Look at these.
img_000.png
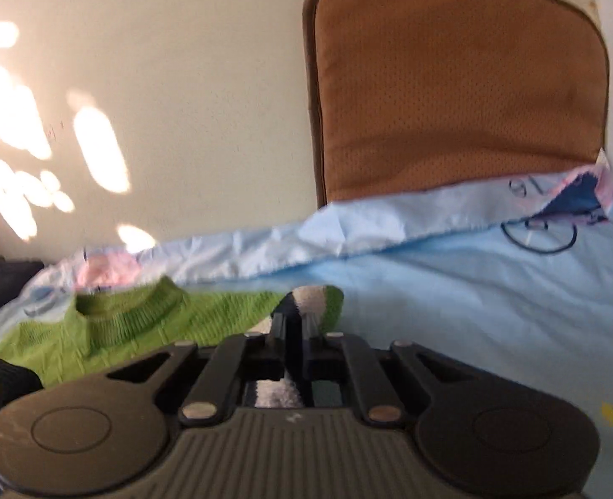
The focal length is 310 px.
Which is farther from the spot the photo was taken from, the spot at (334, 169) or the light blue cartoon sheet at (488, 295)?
spot at (334, 169)
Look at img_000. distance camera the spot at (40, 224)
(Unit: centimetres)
38.7
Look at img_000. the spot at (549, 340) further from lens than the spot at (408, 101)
no
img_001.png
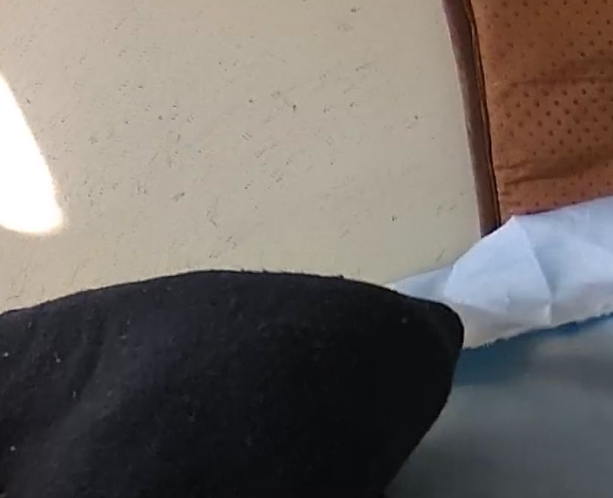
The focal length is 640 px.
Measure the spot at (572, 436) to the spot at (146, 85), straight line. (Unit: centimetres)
24.5
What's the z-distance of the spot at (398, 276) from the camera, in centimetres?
32.7
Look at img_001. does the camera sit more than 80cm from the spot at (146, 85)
no
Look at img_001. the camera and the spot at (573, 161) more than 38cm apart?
no
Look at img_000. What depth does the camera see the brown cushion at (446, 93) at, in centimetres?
24.6
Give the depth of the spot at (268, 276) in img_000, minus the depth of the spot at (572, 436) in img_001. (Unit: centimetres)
10.3
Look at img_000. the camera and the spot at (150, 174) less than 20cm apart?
no
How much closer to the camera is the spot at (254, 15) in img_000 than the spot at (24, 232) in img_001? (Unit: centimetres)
11.3
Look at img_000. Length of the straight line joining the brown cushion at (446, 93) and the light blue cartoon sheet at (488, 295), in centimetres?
18.8
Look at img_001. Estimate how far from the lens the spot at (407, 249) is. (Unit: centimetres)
32.0
